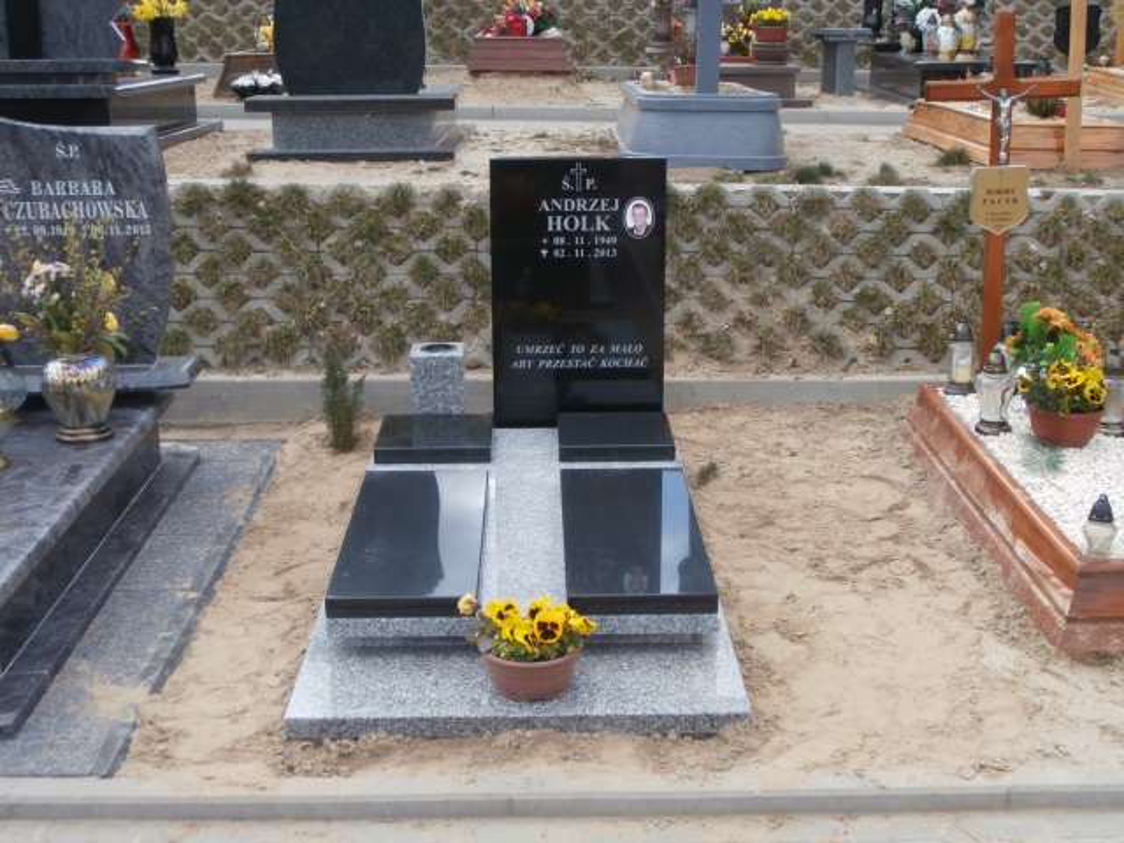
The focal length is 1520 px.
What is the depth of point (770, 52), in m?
9.527
